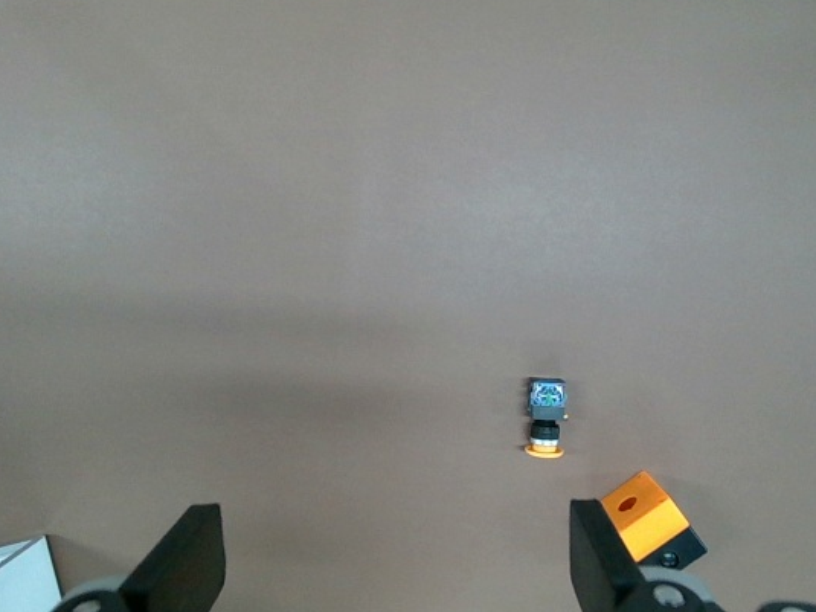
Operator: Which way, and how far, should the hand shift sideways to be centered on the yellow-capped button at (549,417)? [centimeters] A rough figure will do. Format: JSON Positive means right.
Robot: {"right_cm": 13}
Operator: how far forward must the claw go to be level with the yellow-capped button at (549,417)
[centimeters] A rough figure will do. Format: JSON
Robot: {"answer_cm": 41}
